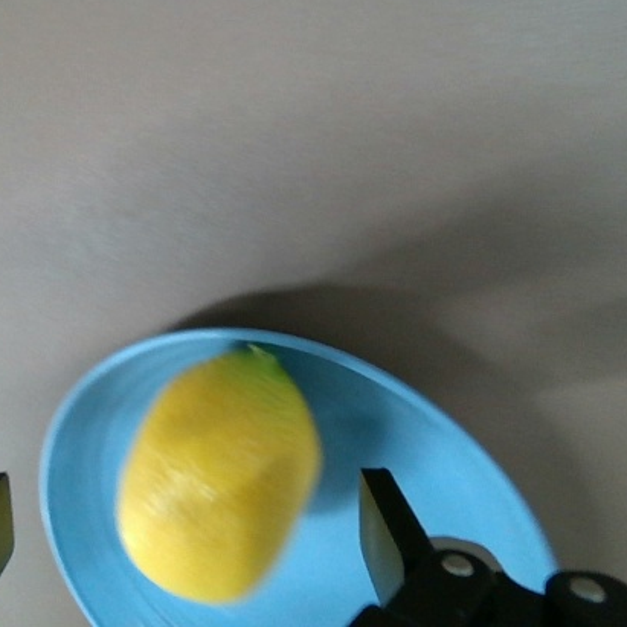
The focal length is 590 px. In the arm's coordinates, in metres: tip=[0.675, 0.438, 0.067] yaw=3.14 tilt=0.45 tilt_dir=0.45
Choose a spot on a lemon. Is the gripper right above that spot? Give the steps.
Lemon: at (220, 481)
Where the gripper would land: (205, 454)
Offset right in the picture ~ 0.005 m
Offset up in the picture ~ -0.006 m
Picture right, in the arm's axes = (cos(yaw), sin(yaw)) = (cos(3.14), sin(3.14)) = (-1.000, 0.002)
Picture up, in the arm's axes = (-sin(yaw), cos(yaw)) = (-0.002, -1.000)
Move = offset right * picture right + offset up * picture up = 0.005 * (-1.000, 0.002) + (-0.006) * (-0.002, -1.000) = (-0.005, 0.006) m
New position = tip + move = (0.675, 0.438) + (-0.005, 0.006) = (0.670, 0.444) m
Length of the move = sqrt((-0.005)**2 + 0.006**2) = 0.008 m
Lined up (within 0.02 m)? 0.008 < 0.02, so yes
